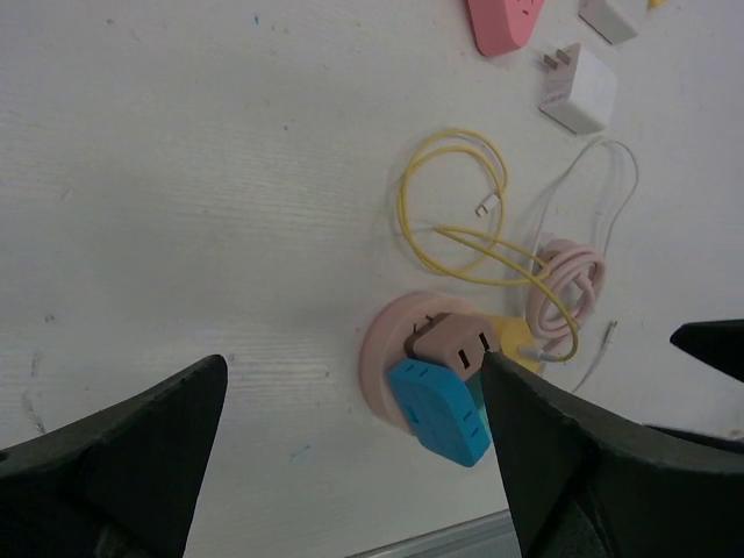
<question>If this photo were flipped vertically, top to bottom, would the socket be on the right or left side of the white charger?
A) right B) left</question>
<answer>B</answer>
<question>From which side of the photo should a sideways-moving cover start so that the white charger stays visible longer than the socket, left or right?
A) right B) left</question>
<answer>B</answer>
